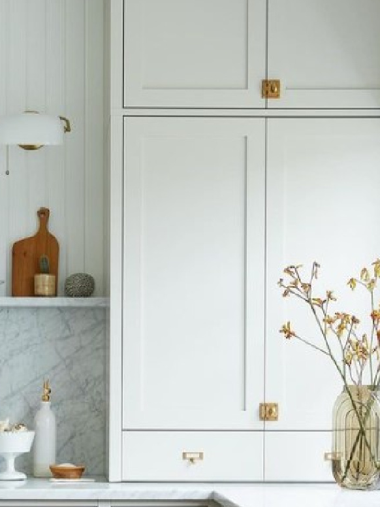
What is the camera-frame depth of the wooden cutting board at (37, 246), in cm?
347.5
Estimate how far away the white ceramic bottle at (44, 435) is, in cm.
335.5
